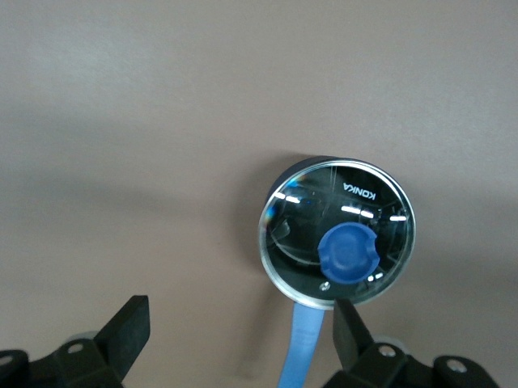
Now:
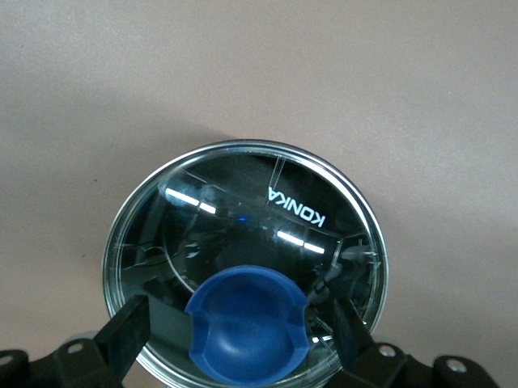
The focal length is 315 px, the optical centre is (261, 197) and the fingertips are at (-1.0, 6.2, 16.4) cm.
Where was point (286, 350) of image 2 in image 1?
[368, 262]
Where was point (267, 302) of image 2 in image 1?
[355, 242]
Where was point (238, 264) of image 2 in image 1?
[338, 223]
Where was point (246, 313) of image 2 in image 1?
[345, 247]
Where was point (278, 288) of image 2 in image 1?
[360, 233]
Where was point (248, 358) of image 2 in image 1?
[350, 271]
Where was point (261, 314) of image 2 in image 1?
[353, 248]
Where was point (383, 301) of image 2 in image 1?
[413, 245]
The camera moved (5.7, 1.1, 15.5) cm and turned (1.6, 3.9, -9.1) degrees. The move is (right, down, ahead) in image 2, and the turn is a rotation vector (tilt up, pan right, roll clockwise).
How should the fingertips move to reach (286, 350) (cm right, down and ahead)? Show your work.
Same point in image 1: (368, 262)
Lens distortion: small
Without the rotation = (368, 262) rotated by (-1.6, -3.9, 9.1) degrees = (333, 284)
Disparity in y = 284 - 350 = -66 px
Pixels from centre = 284 - 197 = 87 px
Depth = (focal length × move down - pixels from centre × move ahead) / disparity = (315 × 1.1 - 87 × 15.5) / (-66) = (346.5 - 1348.5) / (-66) = -1002 / (-66) = 15.2 cm
Right of the camera = (x - centre x) × depth / focal length = (286 - 261) × 15.2 / 315 = 1.2 cm
Down from the camera = (y - centre y) × depth / focal length = (350 - 197) × 15.2 / 315 = 7.4 cm
From the fingertips = (right, down, depth) - fingertips = (1.2, 7.4, 15.2) - (-1.0, 6.2, 16.4) = (2.2, 1.2, -1.2) cm
Between the fingers? maybe
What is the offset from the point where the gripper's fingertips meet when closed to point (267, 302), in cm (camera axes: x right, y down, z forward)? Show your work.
Same point in image 1: (355, 242)
Lens distortion: small
Without the rotation = (355, 242) rotated by (-1.6, -3.9, 9.1) degrees = (324, 263)
Disparity in x = 324 - 267 = 57 px
Pixels from centre = 324 - 261 = 63 px
Depth = (focal length × move right - pixels from centre × move ahead) / disparity = (315 × 5.7 - 63 × 15.5) / 57 = (1795.5 - 976.5) / 57 = 819 / 57 = 14.4 cm
Right of the camera = (x - centre x) × depth / focal length = (267 - 261) × 14.4 / 315 = 0.3 cm
Down from the camera = (y - centre y) × depth / focal length = (302 - 197) × 14.4 / 315 = 4.8 cm
From the fingertips = (right, down, depth) - fingertips = (0.3, 4.8, 14.4) - (-1.0, 6.2, 16.4) = (1.3, -1.4, -2.0) cm
Between the fingers? maybe
